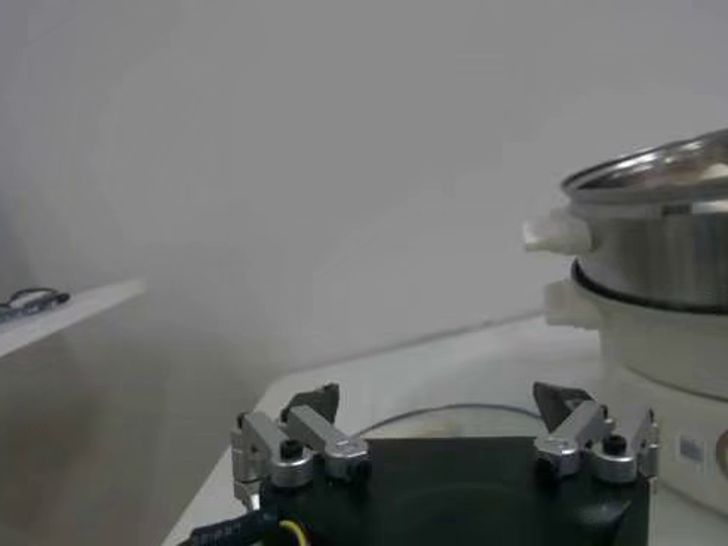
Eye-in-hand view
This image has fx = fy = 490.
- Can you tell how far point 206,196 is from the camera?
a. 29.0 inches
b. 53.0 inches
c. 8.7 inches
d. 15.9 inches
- a
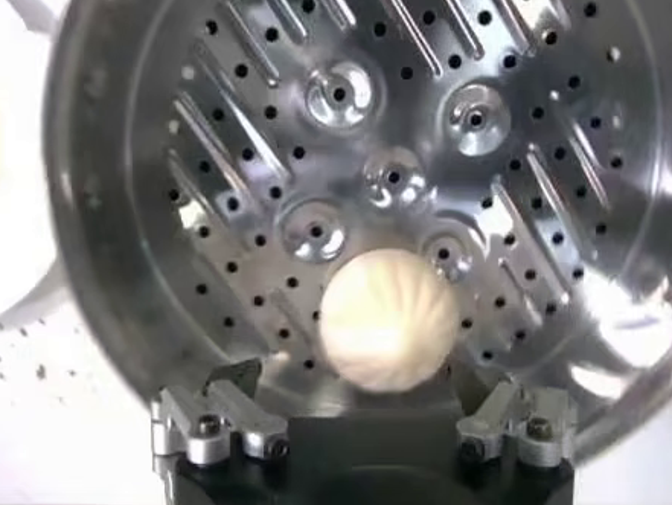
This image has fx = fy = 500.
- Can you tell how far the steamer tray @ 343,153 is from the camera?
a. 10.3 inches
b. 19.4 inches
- a
